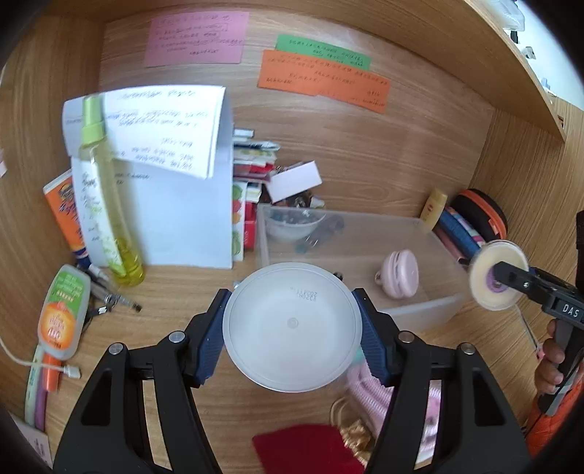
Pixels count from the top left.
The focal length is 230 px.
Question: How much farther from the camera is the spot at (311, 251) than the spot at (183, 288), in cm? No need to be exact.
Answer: ~9 centimetres

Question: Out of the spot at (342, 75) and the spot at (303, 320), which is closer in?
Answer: the spot at (303, 320)

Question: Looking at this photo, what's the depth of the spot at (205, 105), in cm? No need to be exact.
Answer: ~13 centimetres

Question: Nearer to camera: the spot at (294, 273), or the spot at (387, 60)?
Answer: the spot at (294, 273)

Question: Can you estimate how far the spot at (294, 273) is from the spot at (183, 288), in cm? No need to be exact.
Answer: ~19 centimetres

